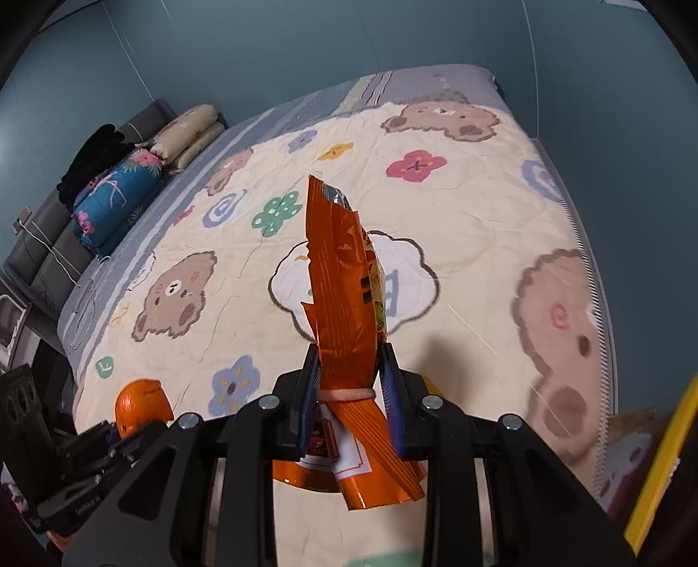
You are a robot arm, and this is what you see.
Prompt: Camera distance of the surface at (x=488, y=394)? No need to be exact.
Response: About 16 centimetres

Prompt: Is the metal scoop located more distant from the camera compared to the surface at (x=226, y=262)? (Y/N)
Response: No metal scoop in view

Prompt: Which is closer to where the photo was taken from, the surface at (x=351, y=151) or the surface at (x=345, y=391)?
Response: The surface at (x=345, y=391)

Prompt: Compare the depth of the crumpled orange snack bag and the surface at (x=405, y=322). Which is farther?
Response: The surface at (x=405, y=322)

